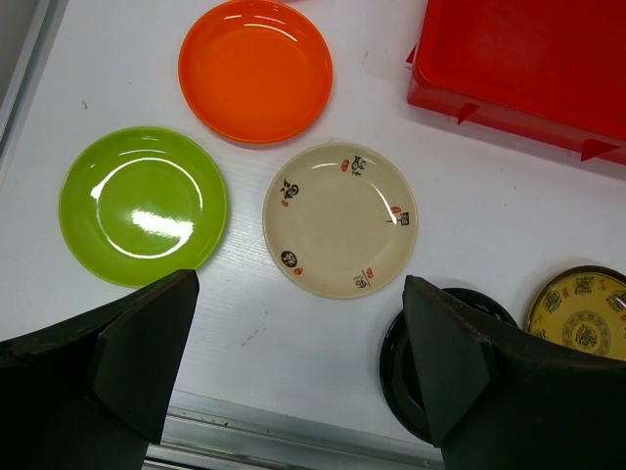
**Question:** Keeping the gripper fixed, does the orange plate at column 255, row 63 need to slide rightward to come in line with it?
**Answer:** Yes.

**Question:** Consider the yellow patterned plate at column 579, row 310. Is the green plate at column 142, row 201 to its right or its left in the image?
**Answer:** left

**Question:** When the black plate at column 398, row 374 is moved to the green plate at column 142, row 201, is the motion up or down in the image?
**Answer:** up

